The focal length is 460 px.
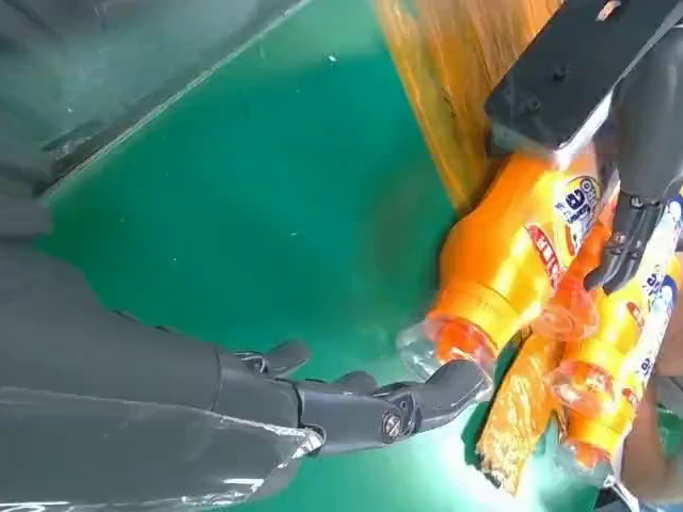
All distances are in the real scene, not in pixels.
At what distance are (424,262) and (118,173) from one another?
20.0 cm

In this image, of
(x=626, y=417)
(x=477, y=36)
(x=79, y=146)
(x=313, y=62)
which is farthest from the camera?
(x=626, y=417)

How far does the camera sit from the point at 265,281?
0.23 metres

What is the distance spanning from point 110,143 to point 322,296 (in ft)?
0.42

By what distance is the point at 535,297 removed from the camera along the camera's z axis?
282mm

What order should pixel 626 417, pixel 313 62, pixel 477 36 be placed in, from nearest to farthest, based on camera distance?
1. pixel 313 62
2. pixel 477 36
3. pixel 626 417

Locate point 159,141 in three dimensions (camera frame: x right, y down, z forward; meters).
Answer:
(-0.070, -0.044, 0.181)

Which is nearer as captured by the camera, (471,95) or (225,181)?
(225,181)

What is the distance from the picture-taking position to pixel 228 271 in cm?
21.2

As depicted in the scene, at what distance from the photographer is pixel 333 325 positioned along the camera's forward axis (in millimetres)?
262

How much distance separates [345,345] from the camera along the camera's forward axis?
0.887 feet

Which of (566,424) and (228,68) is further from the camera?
(566,424)

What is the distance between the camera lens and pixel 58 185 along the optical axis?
0.523 feet

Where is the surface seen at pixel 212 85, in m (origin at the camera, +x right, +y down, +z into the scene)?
(-0.052, -0.070, 0.192)

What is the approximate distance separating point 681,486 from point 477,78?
33.50 inches

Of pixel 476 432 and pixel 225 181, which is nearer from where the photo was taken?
pixel 225 181

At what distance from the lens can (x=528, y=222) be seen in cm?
28.1

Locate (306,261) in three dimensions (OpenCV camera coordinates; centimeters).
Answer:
(-1.8, 0.3, 24.2)

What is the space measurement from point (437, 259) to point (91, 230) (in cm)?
22.0

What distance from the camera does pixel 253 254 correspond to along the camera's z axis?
220 mm

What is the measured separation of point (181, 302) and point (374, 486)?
0.20m

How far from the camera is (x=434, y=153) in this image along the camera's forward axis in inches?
11.89

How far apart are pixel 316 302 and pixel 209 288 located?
64 mm
